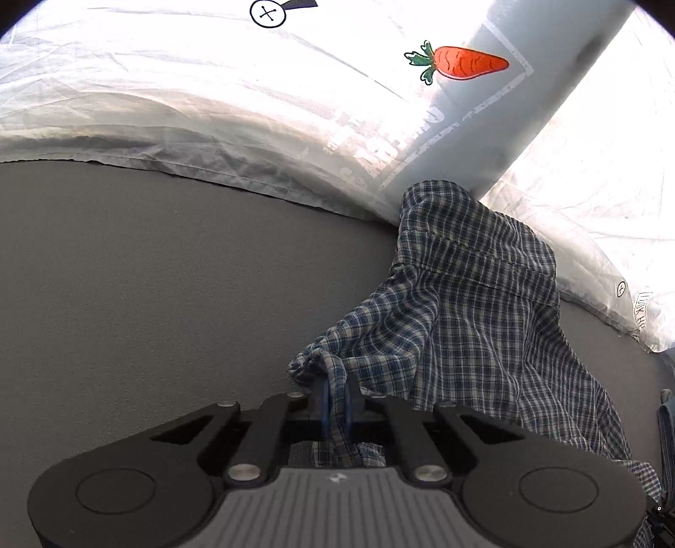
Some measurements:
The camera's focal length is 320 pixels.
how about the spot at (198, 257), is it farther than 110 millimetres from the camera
Yes

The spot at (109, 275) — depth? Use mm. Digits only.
189

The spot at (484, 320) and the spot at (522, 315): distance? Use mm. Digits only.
39

